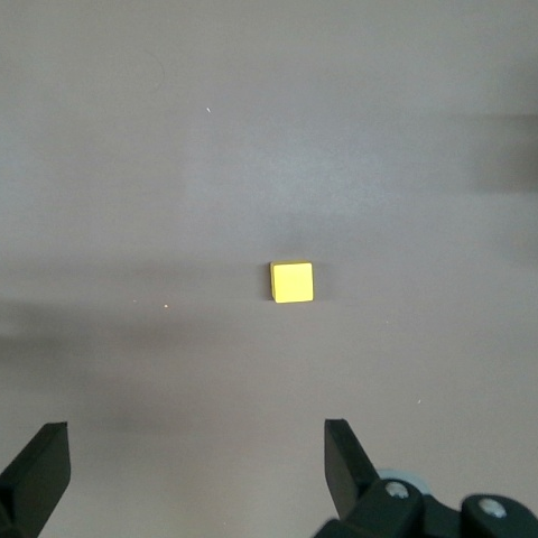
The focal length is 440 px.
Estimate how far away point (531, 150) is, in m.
0.578
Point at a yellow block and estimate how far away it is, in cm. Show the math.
Location: (291, 277)
Opposite edges: (271, 283), (311, 280)
Apparent span = √((311 - 271)² + (283 - 280)²) = 40 px
Real span ≈ 5.2 cm
Distance = focal length · real span / apparent span = 440 · 5.2 / 40 = 57.2 cm
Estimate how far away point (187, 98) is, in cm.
58.1
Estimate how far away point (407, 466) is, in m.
0.638
